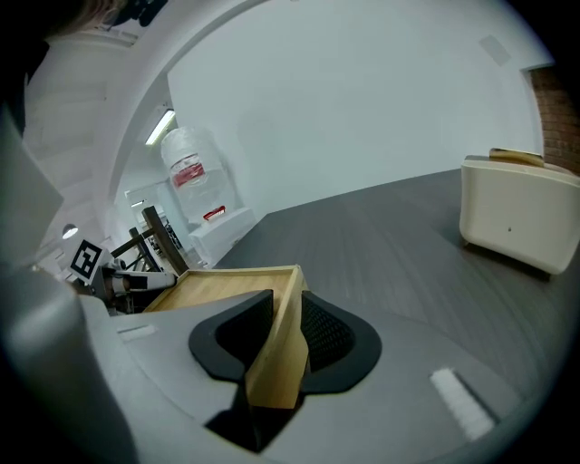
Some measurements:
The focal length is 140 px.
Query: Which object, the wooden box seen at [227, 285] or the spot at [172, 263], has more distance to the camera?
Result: the spot at [172, 263]
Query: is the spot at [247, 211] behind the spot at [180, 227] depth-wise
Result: no
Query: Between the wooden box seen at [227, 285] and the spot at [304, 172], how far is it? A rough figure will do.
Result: about 59 centimeters
